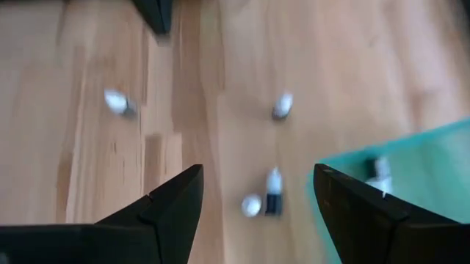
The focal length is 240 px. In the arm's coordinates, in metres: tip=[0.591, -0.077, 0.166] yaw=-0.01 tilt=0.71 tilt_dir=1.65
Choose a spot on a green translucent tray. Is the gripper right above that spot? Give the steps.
Green translucent tray: pixel (428, 156)
Going straight down, the gripper lands at: (258, 199)
Gap right in the picture ≈ 0.191 m
Gap up in the picture ≈ 0.045 m
Picture right, in the arm's axes = (cos(yaw), sin(yaw)) = (cos(-0.01), sin(-0.01)) = (1.000, -0.010)
Picture up, in the arm's axes = (-sin(yaw), cos(yaw)) = (0.010, 1.000)
Move = gap right × picture right + gap up × picture up = 0.191 × (1.000, -0.010) + 0.045 × (0.010, 1.000) = (0.191, 0.043) m
New position = tip + move = (0.591, -0.077) + (0.191, 0.043) = (0.782, -0.034) m
Length of the move = √(0.191² + 0.043²) = 0.196 m
Lined up (within 0.02 m)? 0.196 ≥ 0.02, so no
